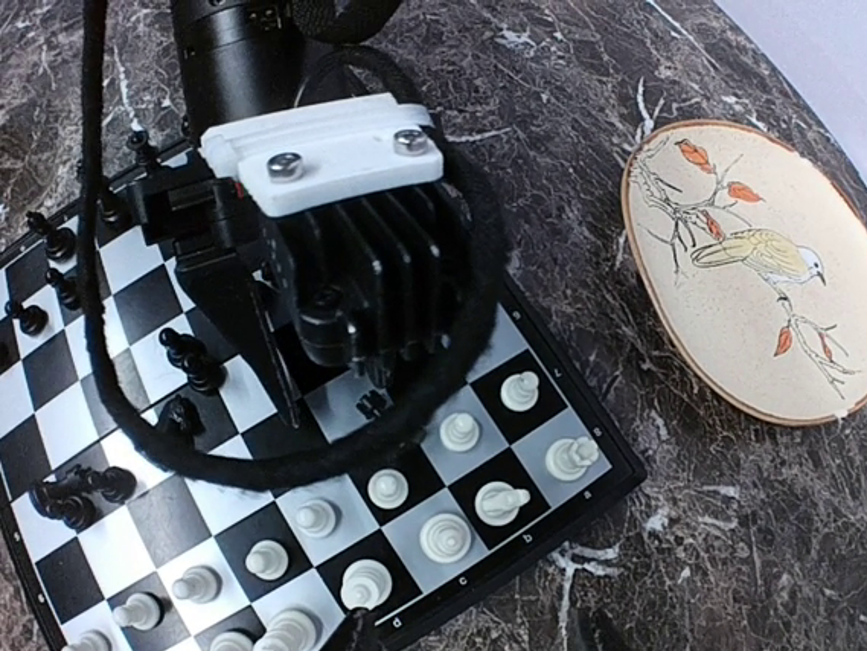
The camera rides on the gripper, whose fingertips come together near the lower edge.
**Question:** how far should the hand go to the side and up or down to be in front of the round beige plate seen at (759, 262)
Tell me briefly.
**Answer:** Roughly 0.167 meters right and 0.025 meters up.

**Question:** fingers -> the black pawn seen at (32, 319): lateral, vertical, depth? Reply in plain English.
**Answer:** 0.221 meters left, 0.024 meters up and 0.125 meters forward in the hand's frame.

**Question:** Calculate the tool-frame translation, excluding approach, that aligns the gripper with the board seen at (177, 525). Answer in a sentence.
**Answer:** In the gripper frame, pointing the fingers straight at the board seen at (177, 525) calls for a shift of 0.124 meters left and 0.053 meters down.

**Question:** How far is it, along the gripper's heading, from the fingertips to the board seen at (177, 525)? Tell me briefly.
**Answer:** 0.078 meters.

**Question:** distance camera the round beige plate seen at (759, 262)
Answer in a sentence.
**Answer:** The camera is 0.272 meters from the round beige plate seen at (759, 262).

